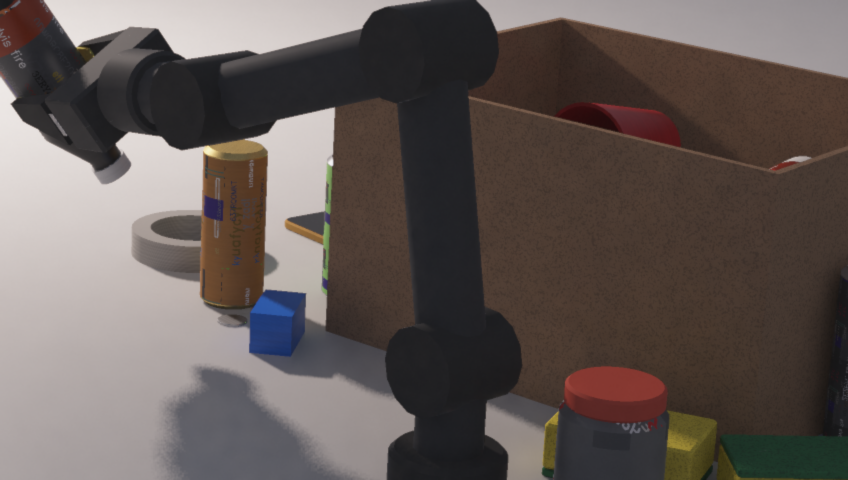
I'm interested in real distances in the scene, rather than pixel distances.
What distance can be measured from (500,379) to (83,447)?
306 millimetres

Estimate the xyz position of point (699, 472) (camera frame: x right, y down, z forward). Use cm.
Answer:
(19.0, 16.1, 159.8)

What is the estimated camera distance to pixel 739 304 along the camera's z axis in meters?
1.617

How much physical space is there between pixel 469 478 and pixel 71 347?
1.382 ft

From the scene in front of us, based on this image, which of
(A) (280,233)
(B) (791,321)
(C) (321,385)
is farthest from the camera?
(A) (280,233)

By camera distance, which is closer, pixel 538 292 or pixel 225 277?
pixel 538 292

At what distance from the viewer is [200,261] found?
1922 mm

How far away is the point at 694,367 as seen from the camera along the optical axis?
165.2cm

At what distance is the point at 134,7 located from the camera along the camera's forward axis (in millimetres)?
3030

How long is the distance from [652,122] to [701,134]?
0.443 feet

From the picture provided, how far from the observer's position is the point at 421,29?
4.823 feet

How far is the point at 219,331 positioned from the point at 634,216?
386 millimetres

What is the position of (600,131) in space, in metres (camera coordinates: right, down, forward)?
(0.127, -0.078, 1.662)

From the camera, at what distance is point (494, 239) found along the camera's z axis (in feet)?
5.725

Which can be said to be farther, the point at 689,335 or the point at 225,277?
the point at 225,277

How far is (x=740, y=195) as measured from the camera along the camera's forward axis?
1.598 m

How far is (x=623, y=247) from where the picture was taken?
167.0 centimetres
